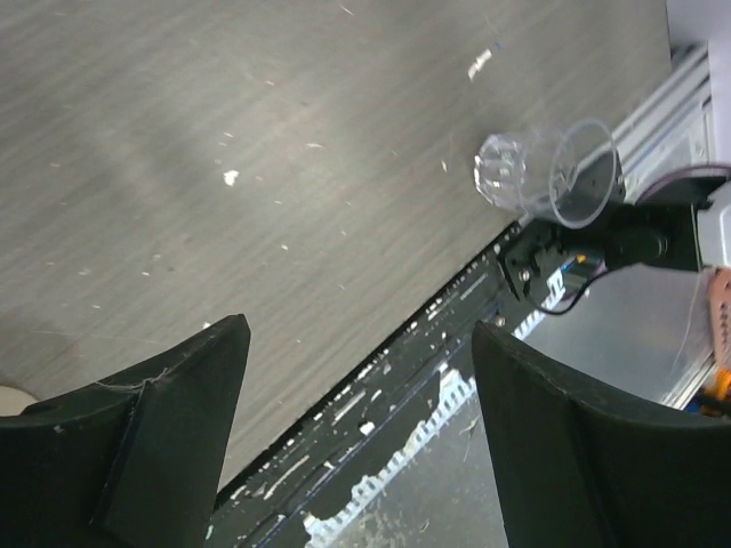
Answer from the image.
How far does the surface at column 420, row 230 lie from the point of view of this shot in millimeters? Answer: 393
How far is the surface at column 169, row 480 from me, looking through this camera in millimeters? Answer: 90
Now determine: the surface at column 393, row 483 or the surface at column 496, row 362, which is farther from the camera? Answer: surface at column 393, row 483
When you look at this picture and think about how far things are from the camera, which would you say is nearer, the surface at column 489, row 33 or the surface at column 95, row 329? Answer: surface at column 95, row 329
